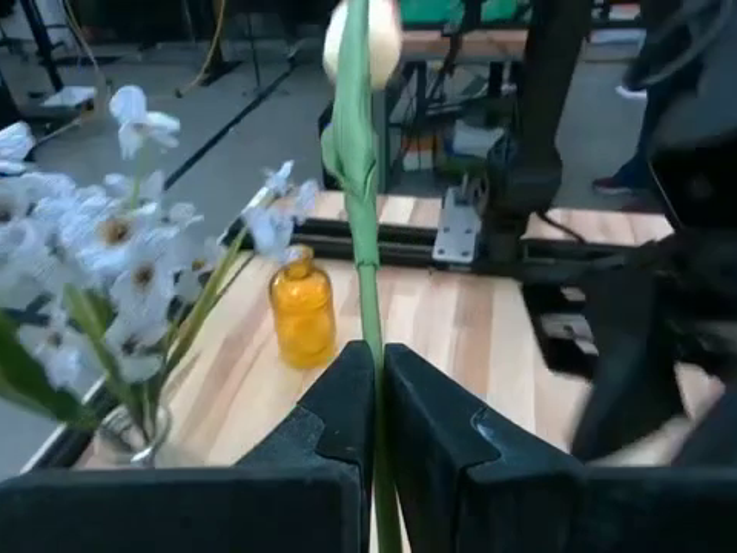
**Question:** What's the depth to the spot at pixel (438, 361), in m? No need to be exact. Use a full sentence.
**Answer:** The distance from the camera to the spot at pixel (438, 361) is 0.54 m.

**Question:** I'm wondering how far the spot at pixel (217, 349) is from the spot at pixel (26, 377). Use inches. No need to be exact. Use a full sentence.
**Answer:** The distance from the spot at pixel (26, 377) to the spot at pixel (217, 349) is 13 in.

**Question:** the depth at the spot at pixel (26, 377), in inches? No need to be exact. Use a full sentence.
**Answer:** The spot at pixel (26, 377) is at a depth of 9 in.

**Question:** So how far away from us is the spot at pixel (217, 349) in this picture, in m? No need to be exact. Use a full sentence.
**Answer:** The spot at pixel (217, 349) sits 0.56 m from the camera.

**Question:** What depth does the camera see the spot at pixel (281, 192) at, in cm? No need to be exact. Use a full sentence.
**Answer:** The z-distance from the camera to the spot at pixel (281, 192) is 23 cm.

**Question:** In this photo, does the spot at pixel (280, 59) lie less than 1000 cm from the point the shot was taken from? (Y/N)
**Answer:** Y.

